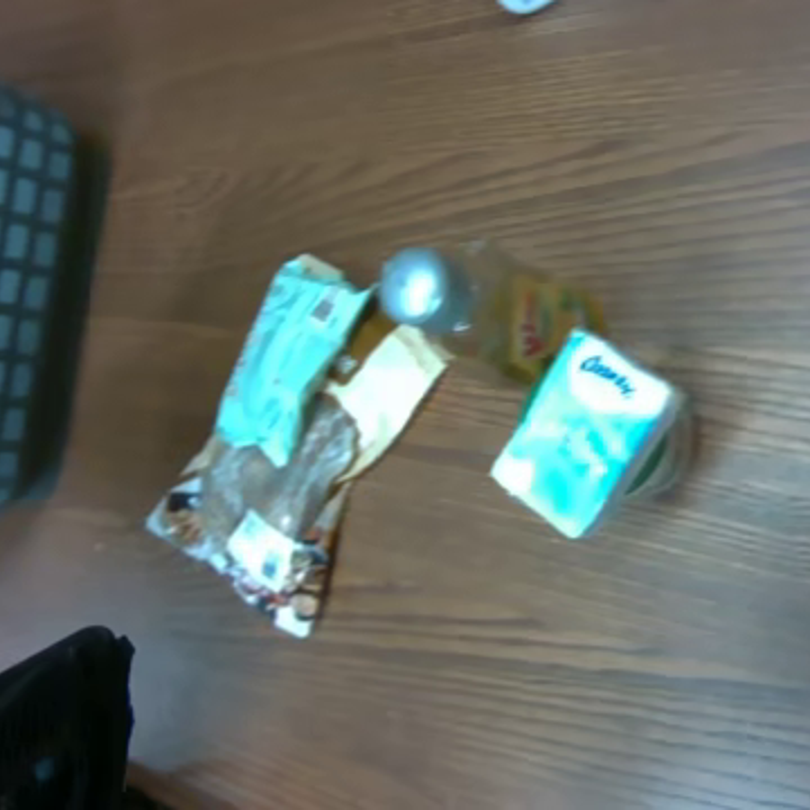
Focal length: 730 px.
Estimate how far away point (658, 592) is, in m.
0.392
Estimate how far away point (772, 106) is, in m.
0.388
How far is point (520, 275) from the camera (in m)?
0.332
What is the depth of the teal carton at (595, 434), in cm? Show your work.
Real span ≈ 7.5 cm
Edge pixels: (540, 517), (641, 368)
Span in the image = √((641 - 540)² + (517 - 368)²) = 180 px
Depth = focal length · real span / span in the image = 730 · 7.5 / 180 = 30.4 cm
